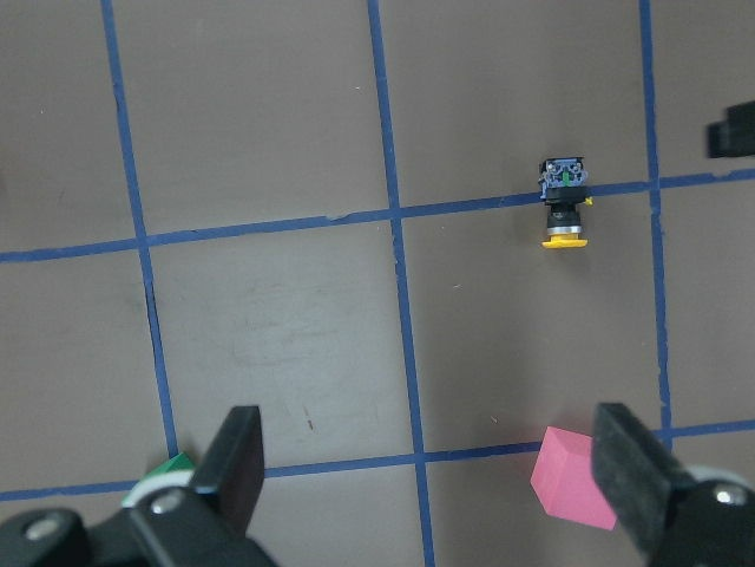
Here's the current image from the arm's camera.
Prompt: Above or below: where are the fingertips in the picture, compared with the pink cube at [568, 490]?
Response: above

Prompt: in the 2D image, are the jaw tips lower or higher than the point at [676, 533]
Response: higher

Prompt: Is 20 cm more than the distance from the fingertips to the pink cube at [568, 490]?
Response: no

